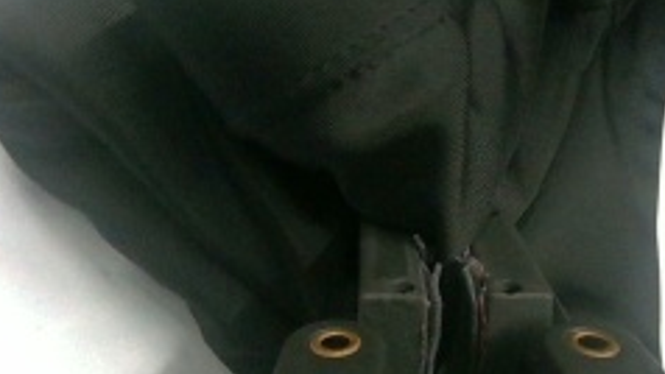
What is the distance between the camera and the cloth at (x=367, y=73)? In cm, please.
9.4cm

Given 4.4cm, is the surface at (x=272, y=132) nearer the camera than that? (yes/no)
No

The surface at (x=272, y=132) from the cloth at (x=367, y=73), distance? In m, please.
0.017m

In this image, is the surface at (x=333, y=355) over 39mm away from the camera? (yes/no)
Yes

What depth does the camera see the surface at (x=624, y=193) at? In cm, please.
16.6cm

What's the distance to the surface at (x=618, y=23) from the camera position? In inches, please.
7.8in

